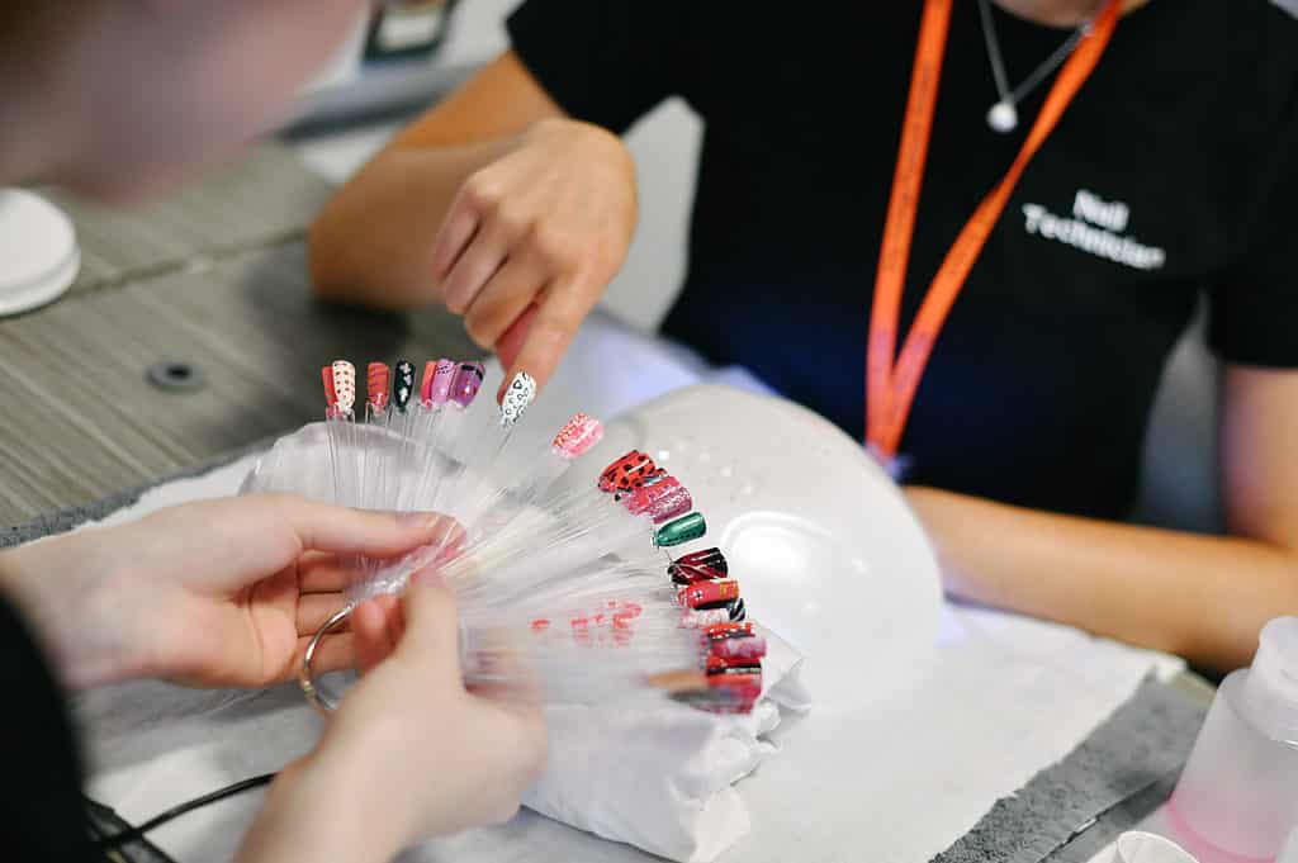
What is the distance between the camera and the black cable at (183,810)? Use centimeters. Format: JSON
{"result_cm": 76.1}

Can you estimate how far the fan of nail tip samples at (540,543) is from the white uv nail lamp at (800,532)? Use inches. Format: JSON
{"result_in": 5.4}

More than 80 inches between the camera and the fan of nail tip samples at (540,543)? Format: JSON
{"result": false}

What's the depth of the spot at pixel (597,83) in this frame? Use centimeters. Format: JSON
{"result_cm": 110.8}

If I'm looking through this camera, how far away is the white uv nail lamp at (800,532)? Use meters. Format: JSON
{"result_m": 0.893}

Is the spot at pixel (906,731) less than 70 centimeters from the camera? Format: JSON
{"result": false}

